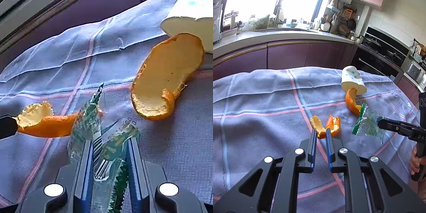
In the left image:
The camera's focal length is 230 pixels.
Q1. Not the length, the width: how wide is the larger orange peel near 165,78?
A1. Approx. 1.5 in.

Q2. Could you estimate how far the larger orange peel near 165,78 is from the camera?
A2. Approx. 7.0 in.

